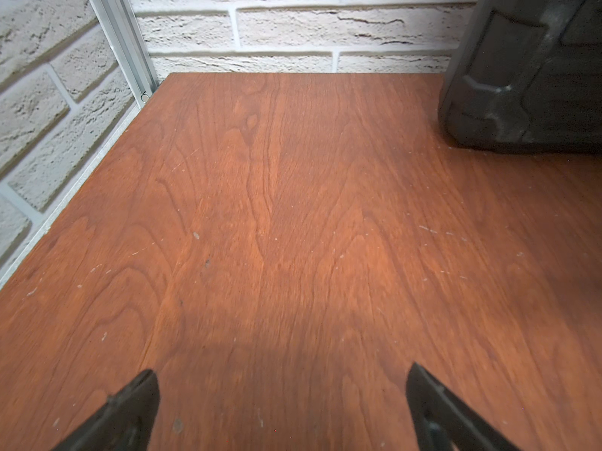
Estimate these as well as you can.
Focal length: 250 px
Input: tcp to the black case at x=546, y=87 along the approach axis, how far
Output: 5.6 in.
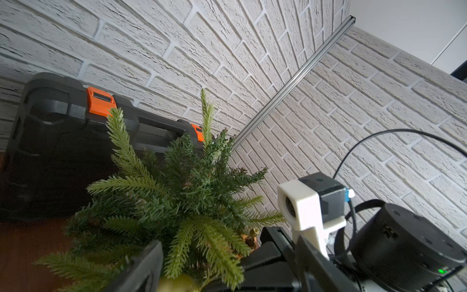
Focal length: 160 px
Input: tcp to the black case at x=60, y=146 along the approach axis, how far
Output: 5.8 in.
